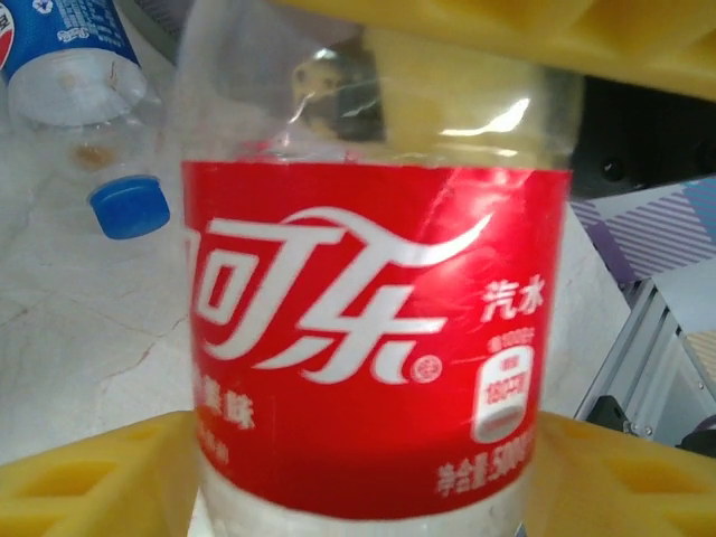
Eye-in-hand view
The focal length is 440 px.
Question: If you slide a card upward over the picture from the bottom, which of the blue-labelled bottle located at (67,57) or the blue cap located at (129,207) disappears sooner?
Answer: the blue cap

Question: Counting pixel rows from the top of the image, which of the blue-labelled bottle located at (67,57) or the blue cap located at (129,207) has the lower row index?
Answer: the blue-labelled bottle

